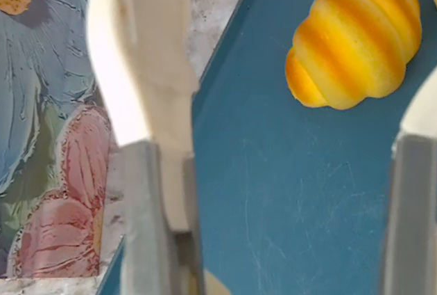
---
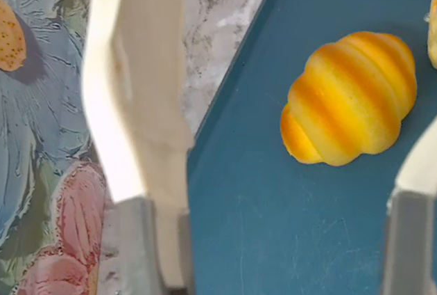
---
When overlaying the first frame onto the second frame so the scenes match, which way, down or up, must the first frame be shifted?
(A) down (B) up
(A) down
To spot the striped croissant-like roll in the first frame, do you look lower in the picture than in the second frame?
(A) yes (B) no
(B) no
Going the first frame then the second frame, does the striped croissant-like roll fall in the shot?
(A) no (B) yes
(B) yes
